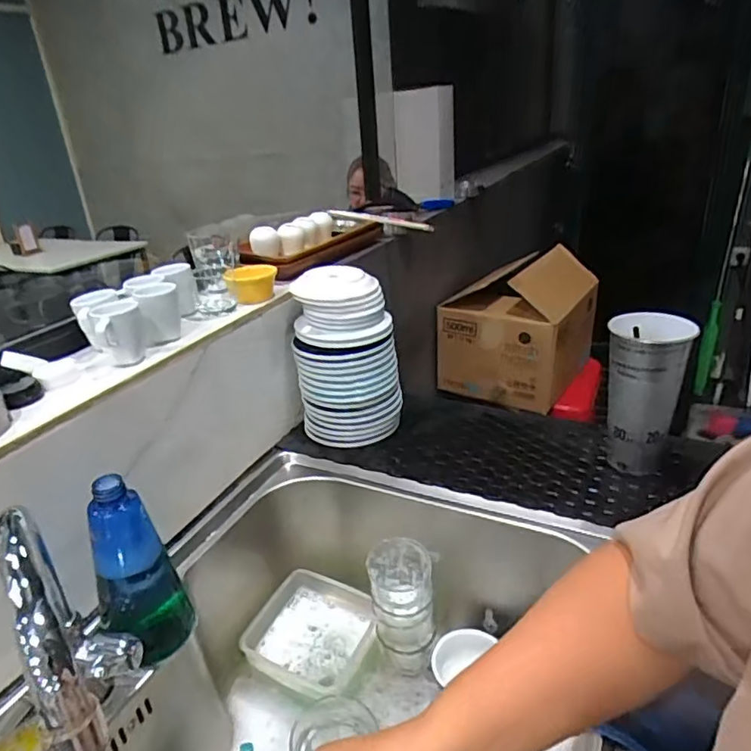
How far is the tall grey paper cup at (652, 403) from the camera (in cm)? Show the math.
Edge pixels: (648, 311), (648, 475)
Physical size ≈ 18.7 cm
Size in pixels = 475 - 311 = 164 px
Focal length ≈ 560 px
Distance = focal length * physical size / size in pixels = 560 * 18.7 / 164 = 63.9 cm
